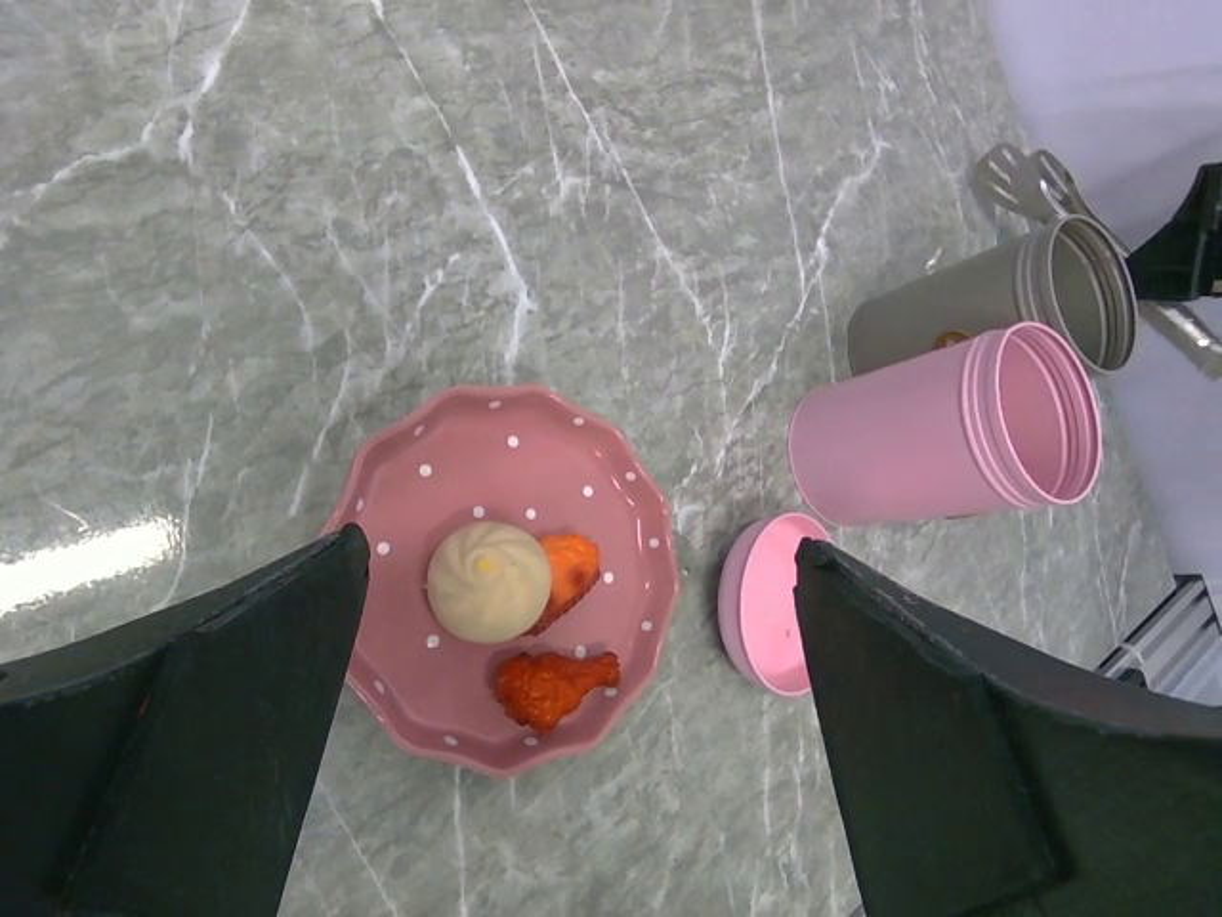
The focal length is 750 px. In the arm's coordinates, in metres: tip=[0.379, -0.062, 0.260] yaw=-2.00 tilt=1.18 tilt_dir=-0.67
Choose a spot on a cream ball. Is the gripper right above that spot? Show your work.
Cream ball: at (489, 572)
Where the gripper would land: (342, 601)
Offset right in the picture ~ 0.053 m
Offset up in the picture ~ 0.013 m
Picture right, in the arm's axes = (cos(yaw), sin(yaw)) = (cos(-2.00), sin(-2.00)) = (-0.416, -0.909)
Picture up, in the arm's axes = (-sin(yaw), cos(yaw)) = (0.909, -0.416)
Move = offset right * picture right + offset up * picture up = 0.053 * (-0.416, -0.909) + 0.013 * (0.909, -0.416) = (-0.010, -0.054) m
New position = tip + move = (0.379, -0.062) + (-0.010, -0.054) = (0.369, -0.116) m
Length of the move = sqrt((-0.010)**2 + (-0.054)**2) = 0.055 m
Lined up (within 0.02 m)? 0.055 >= 0.02, so no
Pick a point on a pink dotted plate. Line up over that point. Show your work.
Pink dotted plate: at (516, 457)
Where the gripper would land: (342, 601)
Offset right in the picture ~ 0.082 m
Offset up in the picture ~ 0.080 m
Picture right, in the arm's axes = (cos(yaw), sin(yaw)) = (cos(-2.00), sin(-2.00)) = (-0.416, -0.909)
Picture up, in the arm's axes = (-sin(yaw), cos(yaw)) = (0.909, -0.416)
Move = offset right * picture right + offset up * picture up = 0.082 * (-0.416, -0.909) + 0.080 * (0.909, -0.416) = (0.039, -0.108) m
New position = tip + move = (0.379, -0.062) + (0.039, -0.108) = (0.418, -0.170) m
Length of the move = sqrt(0.039**2 + (-0.108)**2) = 0.115 m
Lined up before moving (within 0.02 m)? 0.115 >= 0.02, so no
